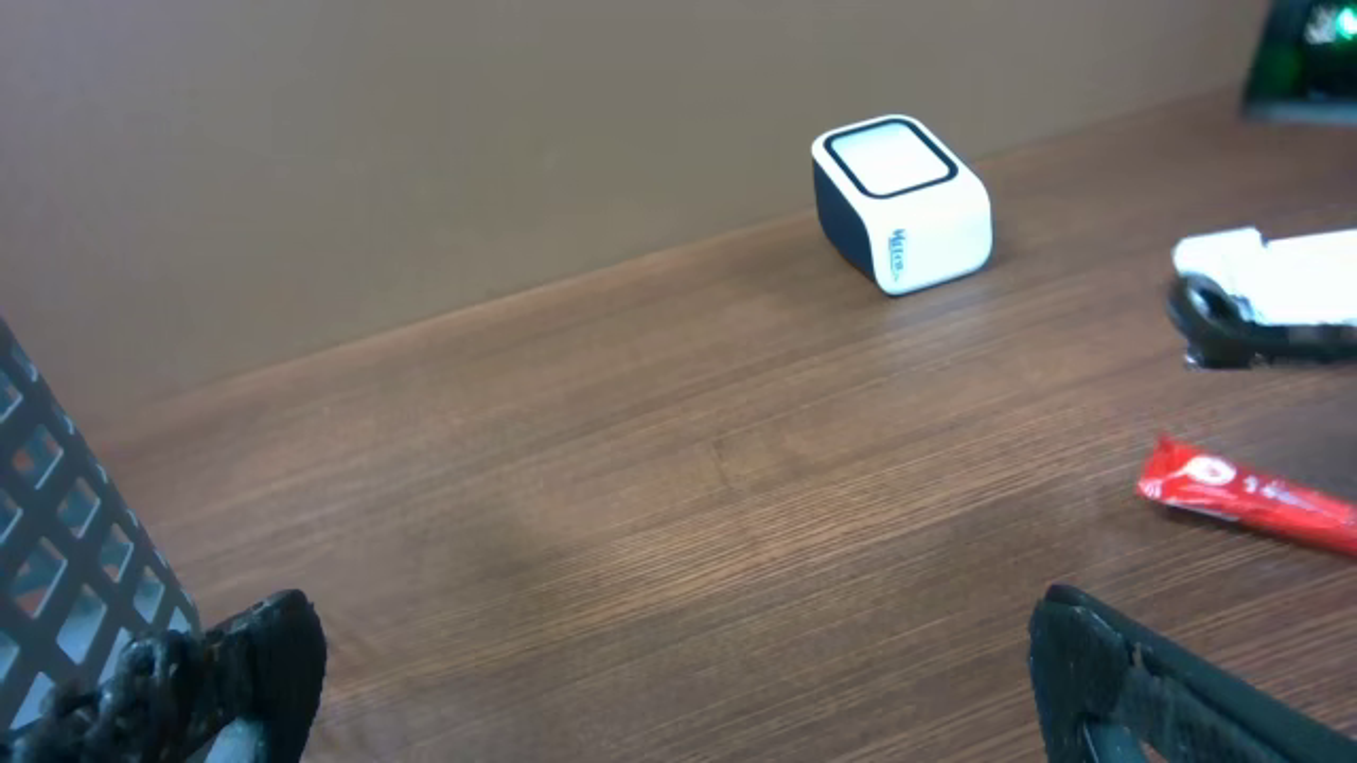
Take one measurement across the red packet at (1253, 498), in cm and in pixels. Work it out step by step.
Actual size: about 2.1 cm
Opposite edges: (1245, 524), (1261, 475)
Size in the image = sqrt((1261 - 1245)^2 + (524 - 475)^2) = 52 px
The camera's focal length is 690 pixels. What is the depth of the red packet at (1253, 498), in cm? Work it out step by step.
Distance from the camera = focal length * actual size / size in the image = 690 * 2.1 / 52 = 27.9 cm
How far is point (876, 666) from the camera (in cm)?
25.8
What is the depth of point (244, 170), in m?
0.510
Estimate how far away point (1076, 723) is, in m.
0.082
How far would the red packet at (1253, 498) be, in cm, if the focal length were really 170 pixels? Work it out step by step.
Distance from the camera = focal length * actual size / size in the image = 170 * 2.1 / 52 = 6.9 cm
